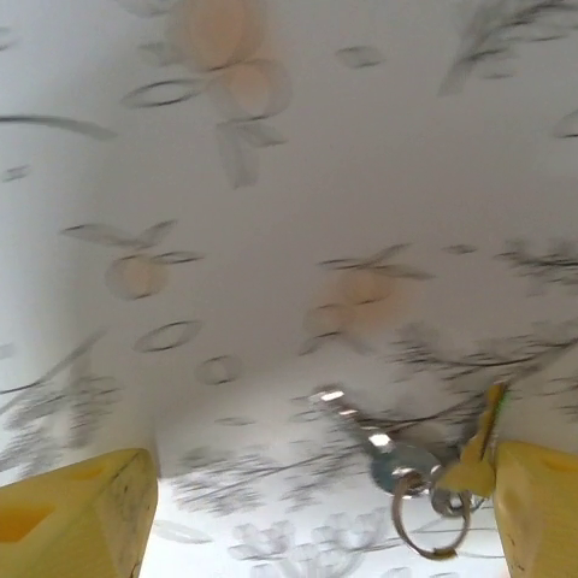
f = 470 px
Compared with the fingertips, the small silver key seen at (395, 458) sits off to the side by 0.6 inches to the right.
